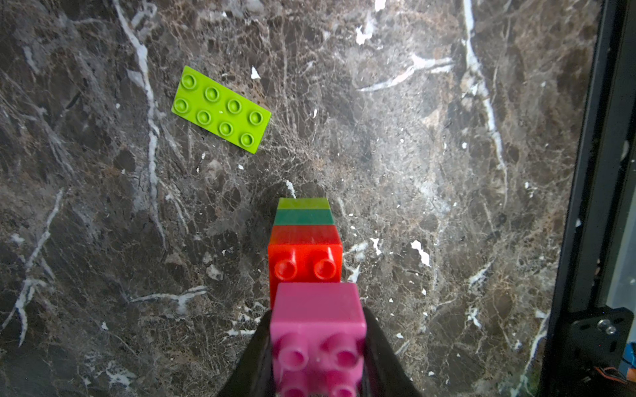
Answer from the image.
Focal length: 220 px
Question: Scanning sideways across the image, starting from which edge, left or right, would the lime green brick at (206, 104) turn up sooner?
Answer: Left.

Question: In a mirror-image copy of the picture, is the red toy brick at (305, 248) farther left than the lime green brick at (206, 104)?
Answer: Yes.

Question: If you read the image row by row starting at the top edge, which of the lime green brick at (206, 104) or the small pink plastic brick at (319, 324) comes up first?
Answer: The lime green brick.

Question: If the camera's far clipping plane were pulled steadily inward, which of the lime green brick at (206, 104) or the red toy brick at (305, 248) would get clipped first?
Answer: The lime green brick.

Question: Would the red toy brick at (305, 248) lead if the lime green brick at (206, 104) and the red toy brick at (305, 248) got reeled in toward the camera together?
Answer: Yes.

